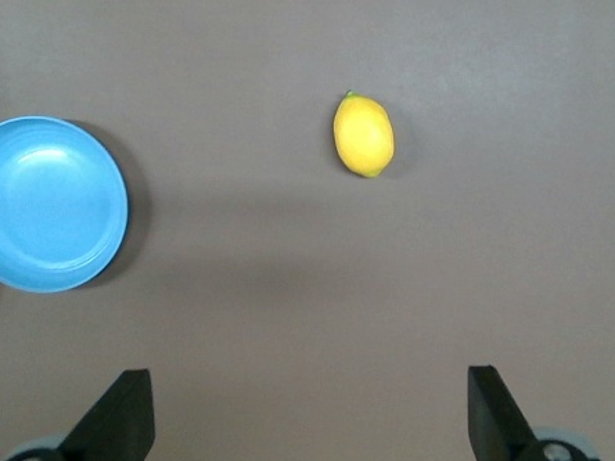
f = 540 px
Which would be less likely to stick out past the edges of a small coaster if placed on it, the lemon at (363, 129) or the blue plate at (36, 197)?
the lemon
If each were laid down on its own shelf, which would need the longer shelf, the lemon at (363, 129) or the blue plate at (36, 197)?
the blue plate
